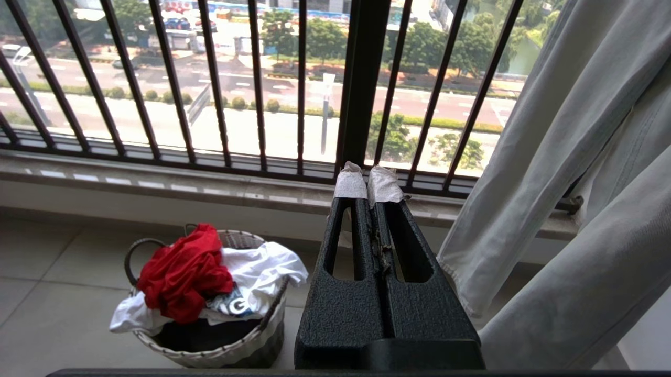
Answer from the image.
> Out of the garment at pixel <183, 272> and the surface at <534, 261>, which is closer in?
It's the garment at pixel <183, 272>.
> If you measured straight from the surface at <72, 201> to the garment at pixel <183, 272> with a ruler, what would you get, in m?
Close to 0.975 meters.
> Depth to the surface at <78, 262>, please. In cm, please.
That's 126.3 centimeters.
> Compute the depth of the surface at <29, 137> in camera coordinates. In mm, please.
Maybe 1257 millimeters.
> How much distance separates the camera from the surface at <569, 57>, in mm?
The depth is 473 millimeters.
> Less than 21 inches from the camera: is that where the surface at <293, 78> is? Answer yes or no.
no
